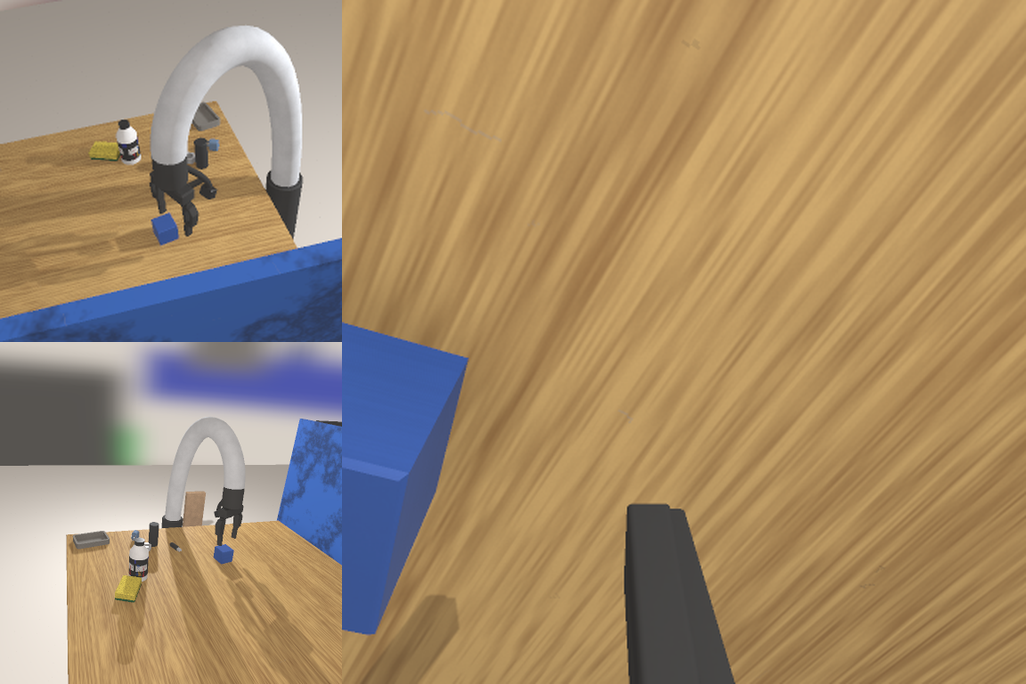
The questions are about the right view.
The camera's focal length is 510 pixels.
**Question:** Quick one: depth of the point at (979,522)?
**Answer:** 0.175 m.

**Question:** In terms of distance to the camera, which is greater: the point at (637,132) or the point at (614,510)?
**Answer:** The point at (614,510).

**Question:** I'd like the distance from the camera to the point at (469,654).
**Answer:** 0.177 m.

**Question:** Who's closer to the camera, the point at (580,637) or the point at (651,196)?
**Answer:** The point at (651,196).

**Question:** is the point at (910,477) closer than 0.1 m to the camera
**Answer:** No.

